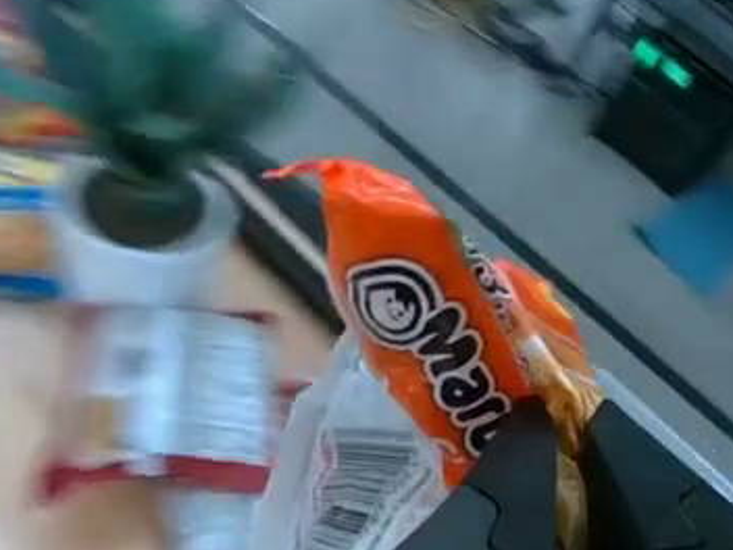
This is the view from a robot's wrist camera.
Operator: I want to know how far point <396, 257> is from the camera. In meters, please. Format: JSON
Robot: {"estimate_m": 0.10}
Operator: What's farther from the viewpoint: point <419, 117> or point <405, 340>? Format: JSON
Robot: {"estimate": "point <419, 117>"}
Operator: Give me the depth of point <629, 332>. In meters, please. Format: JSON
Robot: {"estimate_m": 1.94}
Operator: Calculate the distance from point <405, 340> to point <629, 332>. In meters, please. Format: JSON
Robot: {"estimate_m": 2.00}
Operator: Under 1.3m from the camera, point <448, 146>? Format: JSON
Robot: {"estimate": false}
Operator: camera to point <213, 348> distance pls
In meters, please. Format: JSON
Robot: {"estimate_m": 0.42}
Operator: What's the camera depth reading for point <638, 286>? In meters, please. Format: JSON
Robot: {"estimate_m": 2.11}
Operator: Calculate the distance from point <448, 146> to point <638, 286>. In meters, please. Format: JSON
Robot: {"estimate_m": 0.79}
